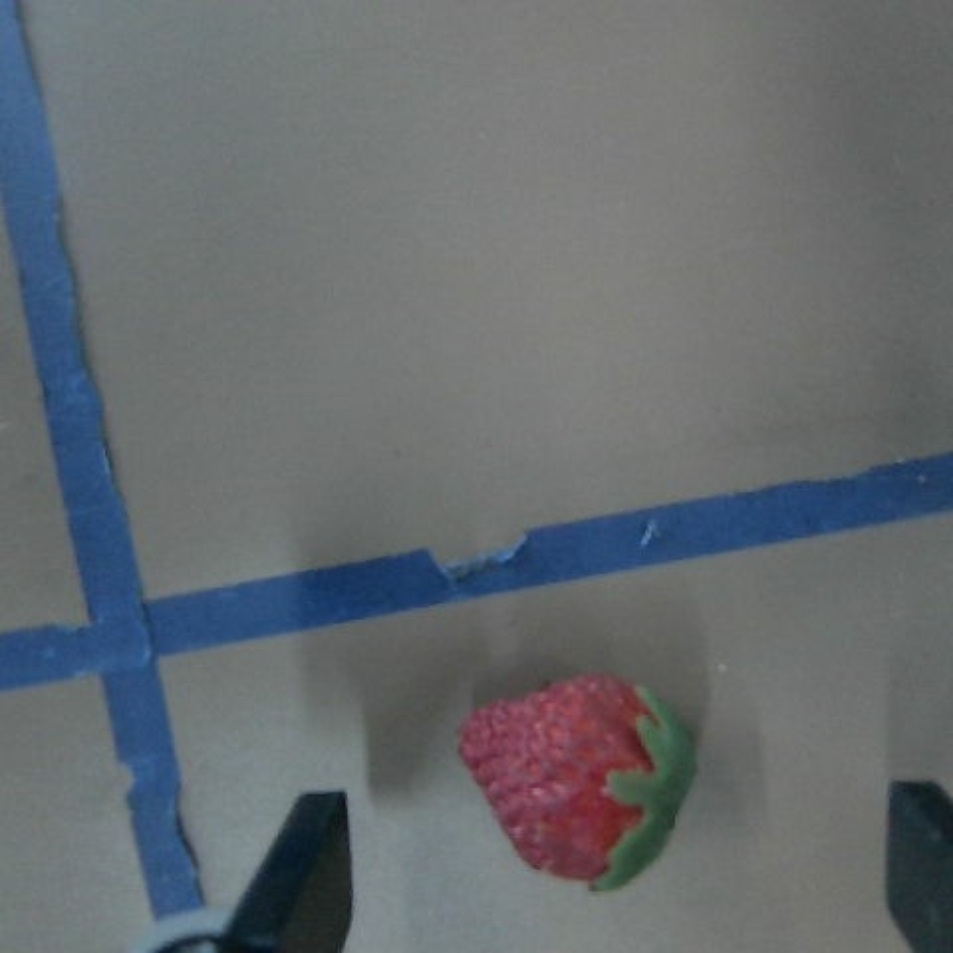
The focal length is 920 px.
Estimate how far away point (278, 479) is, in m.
0.156
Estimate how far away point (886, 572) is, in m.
0.158
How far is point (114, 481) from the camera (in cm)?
15.6
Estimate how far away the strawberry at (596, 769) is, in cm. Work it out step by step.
Real size ≈ 3.0 cm
Edge pixels: (501, 825), (678, 723)
Apparent size = √((678 - 501)² + (825 - 723)²) = 204 px
Depth = focal length · real size / apparent size = 920 · 3.0 / 204 = 13.5 cm
